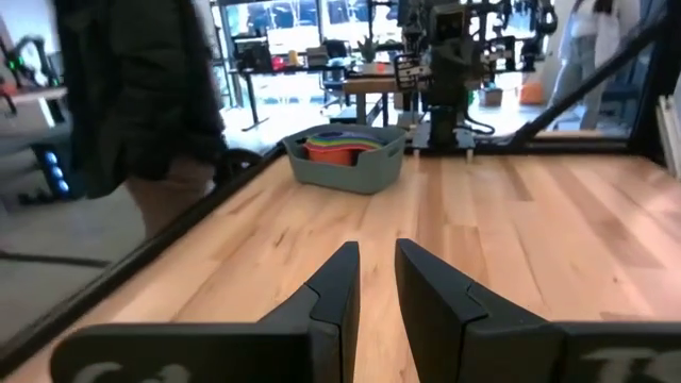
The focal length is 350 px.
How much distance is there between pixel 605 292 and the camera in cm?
33.4

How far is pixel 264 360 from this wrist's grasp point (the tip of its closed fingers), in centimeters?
7.6

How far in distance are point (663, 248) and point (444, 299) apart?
473 mm

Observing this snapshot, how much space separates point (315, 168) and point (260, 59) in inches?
149.90

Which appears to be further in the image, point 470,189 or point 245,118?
point 245,118

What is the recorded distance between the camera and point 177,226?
0.487 meters

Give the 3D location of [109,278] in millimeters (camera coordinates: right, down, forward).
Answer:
(-261, 92, 379)

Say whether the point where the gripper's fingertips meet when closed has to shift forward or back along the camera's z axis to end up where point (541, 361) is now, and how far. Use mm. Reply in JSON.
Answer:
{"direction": "back", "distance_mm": 70}

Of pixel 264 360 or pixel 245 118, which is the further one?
pixel 245 118

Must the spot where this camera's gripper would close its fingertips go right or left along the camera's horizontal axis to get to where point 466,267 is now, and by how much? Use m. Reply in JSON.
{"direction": "right", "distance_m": 0.128}

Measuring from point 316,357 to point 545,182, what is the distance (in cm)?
64.0

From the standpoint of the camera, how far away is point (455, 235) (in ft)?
1.478

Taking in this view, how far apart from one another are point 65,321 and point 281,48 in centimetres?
403.7

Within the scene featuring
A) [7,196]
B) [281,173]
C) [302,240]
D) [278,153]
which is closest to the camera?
[302,240]

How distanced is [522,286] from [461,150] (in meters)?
0.420

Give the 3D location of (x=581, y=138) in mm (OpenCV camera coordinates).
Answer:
(486, -115, 698)

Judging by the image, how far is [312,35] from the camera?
149.02 inches

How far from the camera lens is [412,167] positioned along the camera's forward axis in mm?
694

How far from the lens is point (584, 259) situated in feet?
1.256

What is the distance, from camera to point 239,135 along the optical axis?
13.532 ft

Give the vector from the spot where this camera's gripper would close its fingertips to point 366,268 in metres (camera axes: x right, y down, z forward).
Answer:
(0.016, 0.065, 0.287)

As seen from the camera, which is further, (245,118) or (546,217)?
(245,118)

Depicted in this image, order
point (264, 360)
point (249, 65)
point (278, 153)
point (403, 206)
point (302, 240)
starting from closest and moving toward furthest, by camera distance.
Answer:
point (264, 360), point (302, 240), point (403, 206), point (278, 153), point (249, 65)

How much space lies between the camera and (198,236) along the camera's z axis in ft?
1.597

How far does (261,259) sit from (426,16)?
471 mm

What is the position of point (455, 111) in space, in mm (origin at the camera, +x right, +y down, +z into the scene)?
(224, -168, 689)

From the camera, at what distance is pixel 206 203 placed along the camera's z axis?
0.559m
